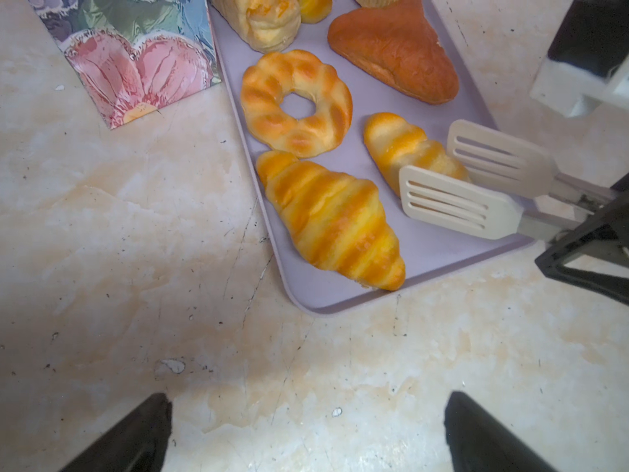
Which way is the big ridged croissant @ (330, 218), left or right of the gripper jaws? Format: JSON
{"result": "right"}

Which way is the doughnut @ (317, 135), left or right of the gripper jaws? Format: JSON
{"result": "right"}

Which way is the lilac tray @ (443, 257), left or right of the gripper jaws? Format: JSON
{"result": "right"}

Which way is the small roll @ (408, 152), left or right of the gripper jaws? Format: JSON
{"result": "right"}

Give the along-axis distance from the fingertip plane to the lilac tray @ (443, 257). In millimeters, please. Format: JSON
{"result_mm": 170}

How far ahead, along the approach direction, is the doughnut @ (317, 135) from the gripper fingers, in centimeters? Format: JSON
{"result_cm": 20.3}

